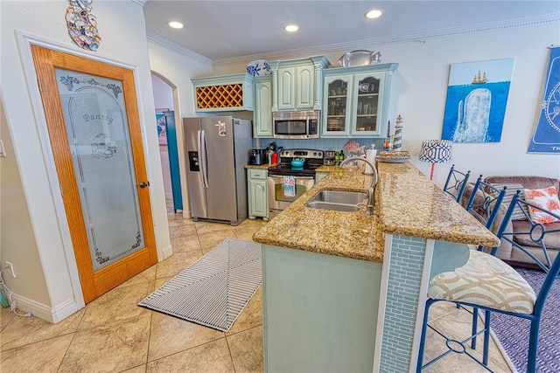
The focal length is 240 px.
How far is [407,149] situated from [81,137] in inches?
149

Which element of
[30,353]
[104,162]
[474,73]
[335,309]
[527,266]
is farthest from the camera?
[474,73]

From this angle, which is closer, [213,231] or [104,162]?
[104,162]

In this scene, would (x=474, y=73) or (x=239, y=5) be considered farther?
(x=474, y=73)

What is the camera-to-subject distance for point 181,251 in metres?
3.00

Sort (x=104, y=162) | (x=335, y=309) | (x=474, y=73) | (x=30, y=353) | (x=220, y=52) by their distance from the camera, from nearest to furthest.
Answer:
(x=335, y=309) → (x=30, y=353) → (x=104, y=162) → (x=474, y=73) → (x=220, y=52)

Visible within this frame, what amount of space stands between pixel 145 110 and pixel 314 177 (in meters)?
2.22

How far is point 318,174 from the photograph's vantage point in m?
3.45

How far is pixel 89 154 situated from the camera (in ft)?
6.65

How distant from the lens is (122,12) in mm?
2135

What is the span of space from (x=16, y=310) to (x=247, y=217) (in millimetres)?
2705

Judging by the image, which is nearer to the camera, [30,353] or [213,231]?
[30,353]

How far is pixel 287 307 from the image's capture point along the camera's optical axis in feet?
3.91

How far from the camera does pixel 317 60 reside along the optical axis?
10.8 feet

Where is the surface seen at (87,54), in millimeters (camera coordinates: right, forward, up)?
(-1525, 1921, 1044)

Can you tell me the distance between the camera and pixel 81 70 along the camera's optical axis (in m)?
1.90

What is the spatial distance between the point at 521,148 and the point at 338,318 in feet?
11.7

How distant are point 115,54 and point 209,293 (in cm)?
228

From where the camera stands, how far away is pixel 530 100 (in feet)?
9.63

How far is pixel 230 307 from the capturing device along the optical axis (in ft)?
6.63

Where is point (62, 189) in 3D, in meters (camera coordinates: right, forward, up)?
(-1.64, 1.83, -0.03)

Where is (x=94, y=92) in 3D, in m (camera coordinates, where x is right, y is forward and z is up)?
(-1.55, 2.02, 0.79)

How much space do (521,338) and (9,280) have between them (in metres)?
3.94
